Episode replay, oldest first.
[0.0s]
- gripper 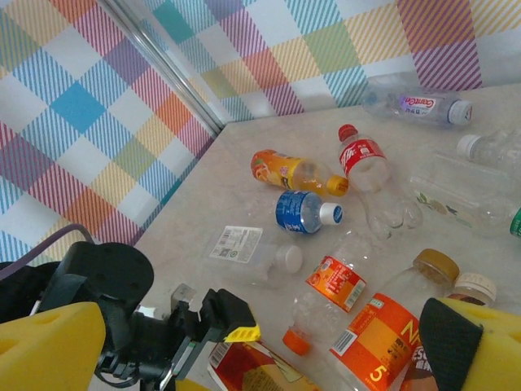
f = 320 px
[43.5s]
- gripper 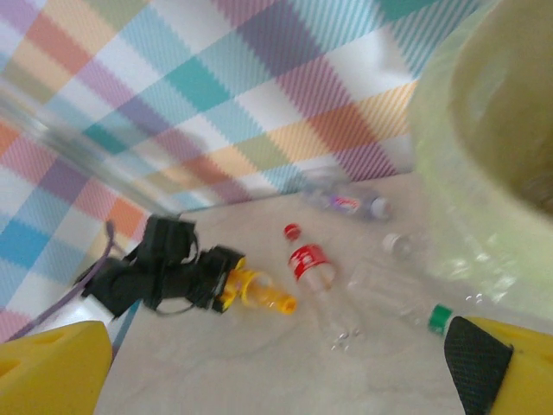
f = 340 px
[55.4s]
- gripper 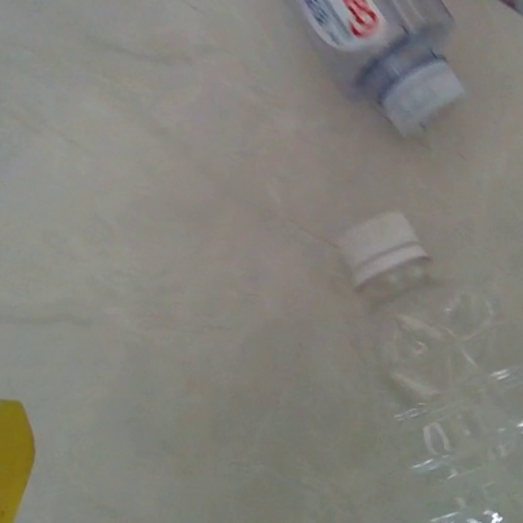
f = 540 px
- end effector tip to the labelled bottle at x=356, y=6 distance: 17.3 cm
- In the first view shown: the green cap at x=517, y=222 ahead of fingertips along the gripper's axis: 19.1 cm
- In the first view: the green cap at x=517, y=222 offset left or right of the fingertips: 24.4 cm right
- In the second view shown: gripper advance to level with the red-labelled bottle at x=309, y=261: 36.7 cm
